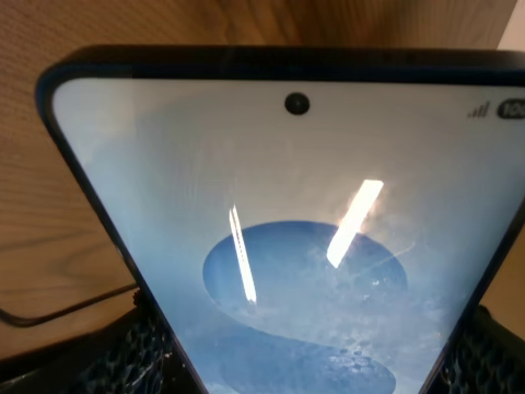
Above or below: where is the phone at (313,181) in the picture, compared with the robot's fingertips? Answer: Above.
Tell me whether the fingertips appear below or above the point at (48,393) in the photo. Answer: Above.
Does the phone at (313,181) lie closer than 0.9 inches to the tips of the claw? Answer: Nope.
